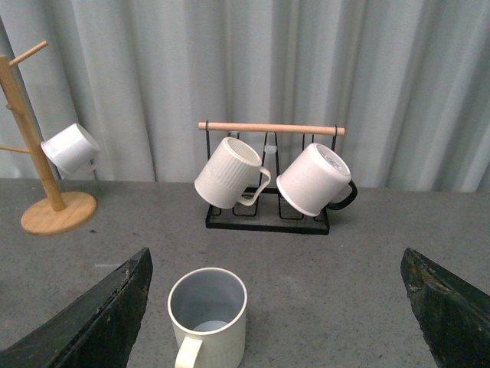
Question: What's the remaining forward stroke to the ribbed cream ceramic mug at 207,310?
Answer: Still 0.18 m.

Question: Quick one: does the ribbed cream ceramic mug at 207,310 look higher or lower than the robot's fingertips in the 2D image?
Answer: In the 2D image, the ribbed cream ceramic mug at 207,310 appears lower than the robot's fingertips.

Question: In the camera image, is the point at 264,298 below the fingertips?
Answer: Yes.

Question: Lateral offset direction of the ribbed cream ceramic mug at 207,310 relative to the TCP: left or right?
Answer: Left, no doubt.

